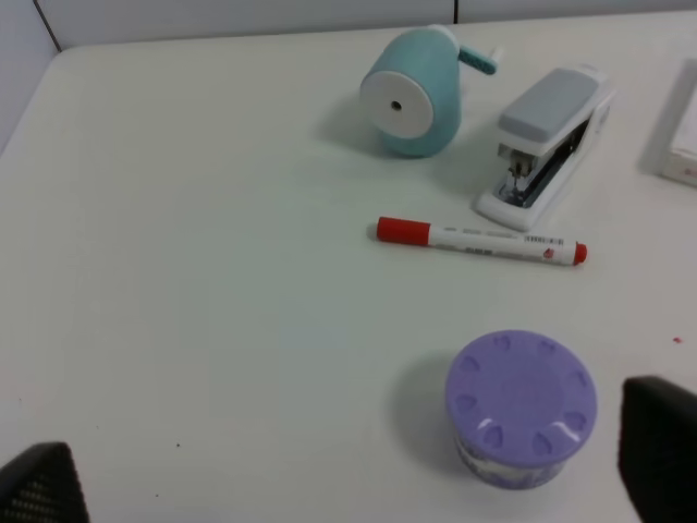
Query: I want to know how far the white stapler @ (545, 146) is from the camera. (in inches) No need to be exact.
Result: 17in
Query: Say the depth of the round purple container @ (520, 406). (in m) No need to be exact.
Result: 0.34m
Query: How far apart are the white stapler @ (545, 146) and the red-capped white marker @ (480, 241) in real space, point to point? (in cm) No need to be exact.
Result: 8cm
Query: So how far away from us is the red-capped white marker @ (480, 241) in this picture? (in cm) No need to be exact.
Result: 47cm
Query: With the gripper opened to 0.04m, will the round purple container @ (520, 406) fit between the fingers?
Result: No
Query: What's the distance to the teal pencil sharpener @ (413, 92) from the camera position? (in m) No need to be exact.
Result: 0.48m
